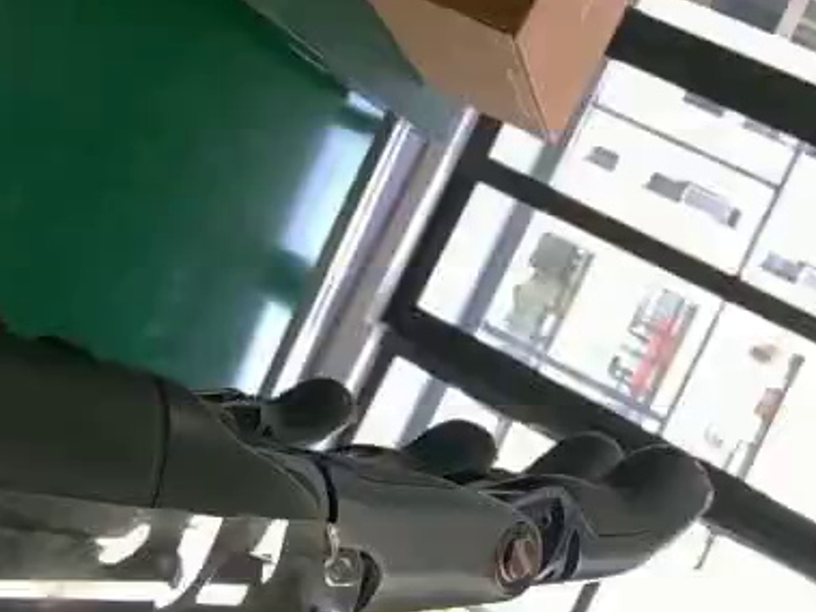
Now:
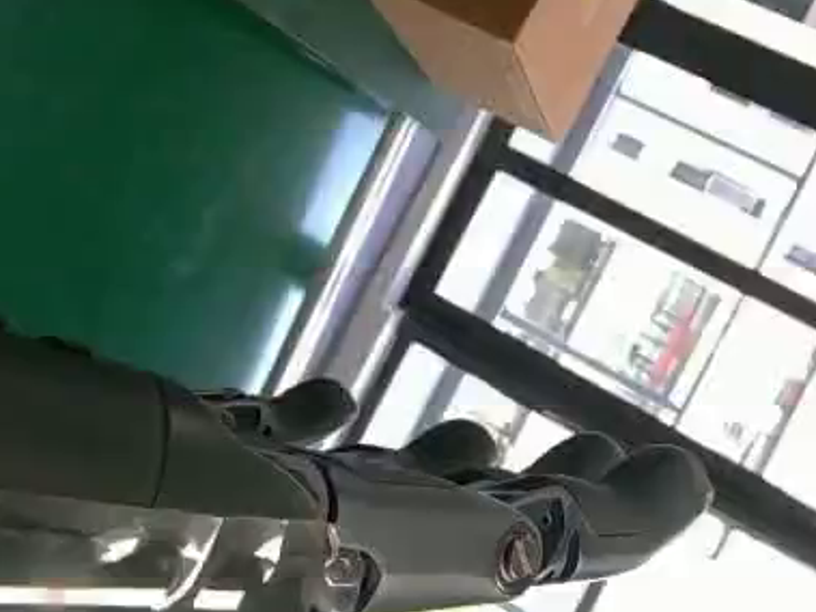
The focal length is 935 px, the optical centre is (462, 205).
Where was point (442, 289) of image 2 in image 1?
[424, 303]
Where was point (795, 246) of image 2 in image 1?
[771, 255]
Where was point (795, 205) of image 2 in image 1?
[772, 214]
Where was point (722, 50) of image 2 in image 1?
[699, 59]
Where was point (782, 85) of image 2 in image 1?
[754, 95]
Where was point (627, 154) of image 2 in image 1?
[603, 166]
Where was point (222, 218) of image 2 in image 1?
[217, 224]
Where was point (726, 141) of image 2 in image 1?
[703, 150]
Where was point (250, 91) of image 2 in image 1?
[246, 92]
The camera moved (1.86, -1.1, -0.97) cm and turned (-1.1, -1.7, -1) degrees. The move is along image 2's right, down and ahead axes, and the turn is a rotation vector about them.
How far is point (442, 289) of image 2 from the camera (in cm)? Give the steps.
In image 1: (424, 303)
Lens distortion: small
Without the rotation = (424, 303) rotated by (1.1, 1.7, 1) degrees = (450, 284)
Shift in x = 450 - 442 = 8 px, too small to triangulate
Depth ≈ 290.9 cm
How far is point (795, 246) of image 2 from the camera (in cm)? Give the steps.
In image 1: (771, 255)
Lens distortion: small
Without the rotation = (771, 255) rotated by (1.1, 1.7, 1) degrees = (801, 243)
Shift in x = 801 - 795 = 6 px, too small to triangulate
Depth ≈ 268.9 cm
